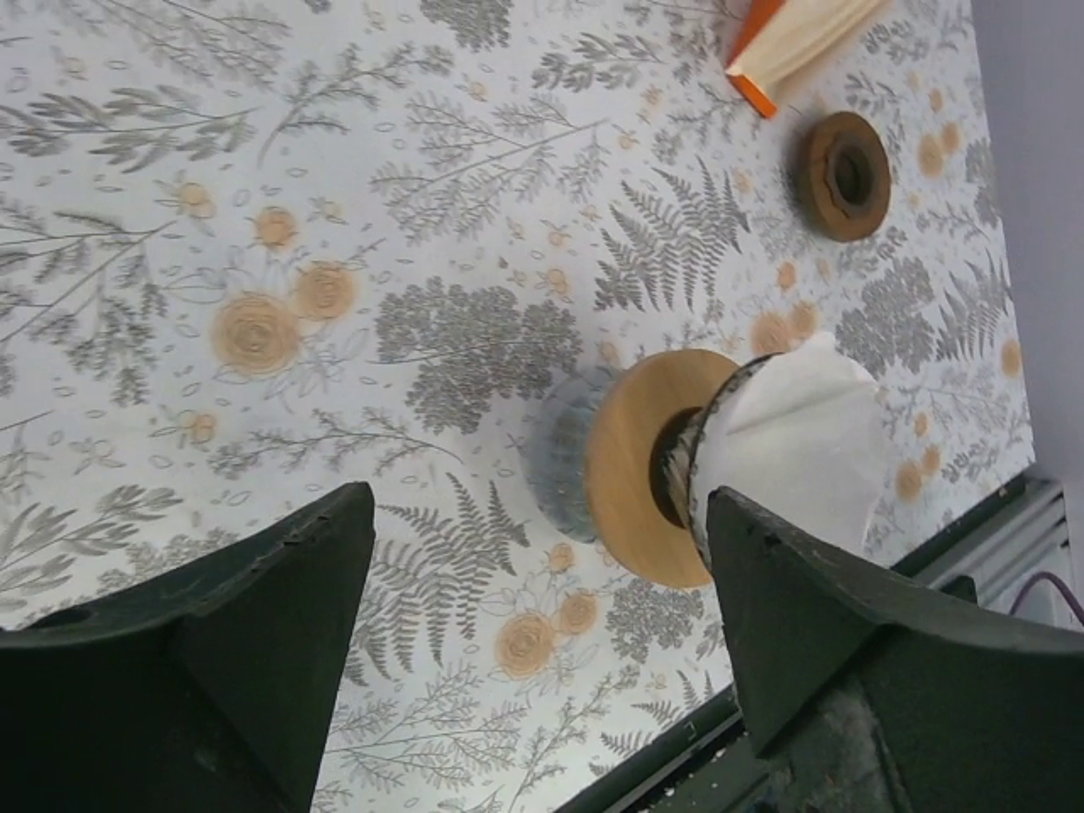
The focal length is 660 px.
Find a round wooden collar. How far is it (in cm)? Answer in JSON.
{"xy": [844, 176], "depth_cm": 52.3}
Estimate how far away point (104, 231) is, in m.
0.29
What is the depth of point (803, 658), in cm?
9.3
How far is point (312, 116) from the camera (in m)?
0.34
